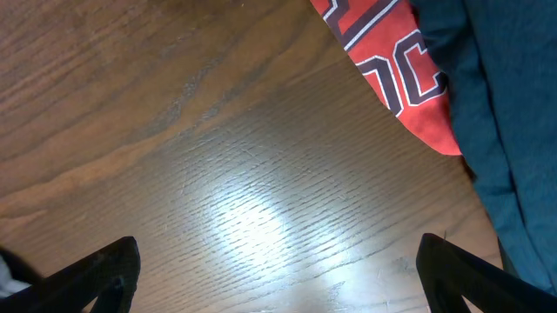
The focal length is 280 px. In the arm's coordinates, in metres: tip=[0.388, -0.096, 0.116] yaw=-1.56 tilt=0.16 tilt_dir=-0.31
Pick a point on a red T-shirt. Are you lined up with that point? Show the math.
Red T-shirt: at (372, 24)
Going straight down, the gripper lands at: (268, 155)
Offset right in the image ≈ 0.066 m
Offset up in the image ≈ 0.090 m
Image right, in the arm's axes = (cos(yaw), sin(yaw)) = (cos(-1.56), sin(-1.56)) = (0.011, -1.000)
Image up, in the arm's axes = (-sin(yaw), cos(yaw)) = (1.000, 0.011)
Move = offset right × image right + offset up × image up = 0.066 × (0.011, -1.000) + 0.090 × (1.000, 0.011) = (0.091, -0.065) m
New position = tip + move = (0.388, -0.096) + (0.091, -0.065) = (0.479, -0.161) m
Length of the move = √(0.091² + (-0.065)²) = 0.112 m
Lined up (within 0.02 m)? 0.112 ≥ 0.02, so no
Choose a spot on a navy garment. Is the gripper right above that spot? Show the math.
Navy garment: at (490, 38)
Going straight down, the gripper lands at: (268, 155)
Offset right in the image ≈ 0.123 m
Offset up in the image ≈ 0.080 m
Image right, in the arm's axes = (cos(yaw), sin(yaw)) = (cos(-1.56), sin(-1.56)) = (0.011, -1.000)
Image up, in the arm's axes = (-sin(yaw), cos(yaw)) = (1.000, 0.011)
Move = offset right × image right + offset up × image up = 0.123 × (0.011, -1.000) + 0.080 × (1.000, 0.011) = (0.081, -0.122) m
New position = tip + move = (0.388, -0.096) + (0.081, -0.122) = (0.469, -0.218) m
Length of the move = √(0.081² + (-0.122)²) = 0.146 m
Lined up (within 0.02 m)? 0.146 ≥ 0.02, so no
